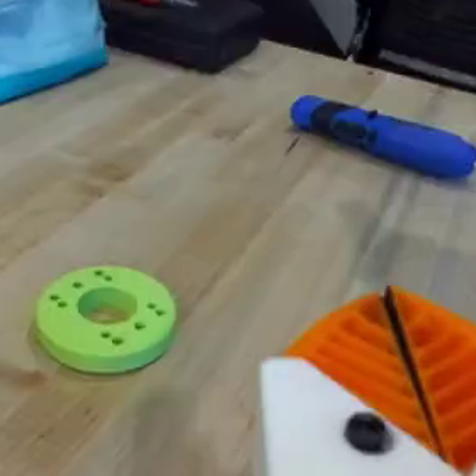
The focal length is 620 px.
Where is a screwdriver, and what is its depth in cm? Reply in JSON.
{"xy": [386, 135], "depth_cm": 64.9}
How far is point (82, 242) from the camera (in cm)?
48.2
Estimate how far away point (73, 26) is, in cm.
72.4
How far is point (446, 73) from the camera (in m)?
1.719
